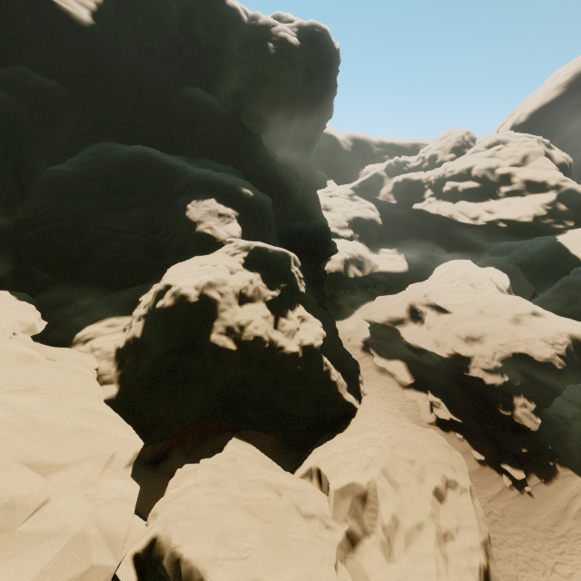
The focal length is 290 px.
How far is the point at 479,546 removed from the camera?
1036cm

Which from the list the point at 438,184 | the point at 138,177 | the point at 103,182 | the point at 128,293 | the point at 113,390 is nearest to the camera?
the point at 113,390

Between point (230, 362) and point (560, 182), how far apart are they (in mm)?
44055

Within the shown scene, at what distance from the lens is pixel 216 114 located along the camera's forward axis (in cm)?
2848

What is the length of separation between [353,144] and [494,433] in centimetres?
7750

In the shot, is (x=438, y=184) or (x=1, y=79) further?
(x=438, y=184)

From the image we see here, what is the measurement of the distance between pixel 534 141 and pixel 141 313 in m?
56.7

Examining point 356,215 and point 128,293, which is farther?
point 356,215

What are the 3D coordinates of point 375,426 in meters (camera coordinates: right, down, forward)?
(3.73, 5.96, 12.76)

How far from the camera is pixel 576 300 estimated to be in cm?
3544

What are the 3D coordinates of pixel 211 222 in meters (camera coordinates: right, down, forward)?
(-4.91, -4.23, 18.16)

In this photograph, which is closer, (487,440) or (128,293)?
(128,293)

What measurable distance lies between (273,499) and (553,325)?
2450 centimetres

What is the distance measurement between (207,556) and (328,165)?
79036mm

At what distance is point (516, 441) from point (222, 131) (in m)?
34.7

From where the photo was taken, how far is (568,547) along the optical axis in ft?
45.2

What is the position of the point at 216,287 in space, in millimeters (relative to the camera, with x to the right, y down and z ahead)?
(-3052, -131, 11984)

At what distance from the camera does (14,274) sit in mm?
16750

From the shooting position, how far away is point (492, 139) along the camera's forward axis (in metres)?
46.9

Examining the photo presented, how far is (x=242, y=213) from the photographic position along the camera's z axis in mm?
20359

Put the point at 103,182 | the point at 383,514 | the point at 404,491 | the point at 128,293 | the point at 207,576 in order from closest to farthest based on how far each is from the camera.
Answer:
the point at 207,576, the point at 383,514, the point at 404,491, the point at 128,293, the point at 103,182

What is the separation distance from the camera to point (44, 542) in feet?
16.4

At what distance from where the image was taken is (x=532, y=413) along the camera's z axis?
18281mm
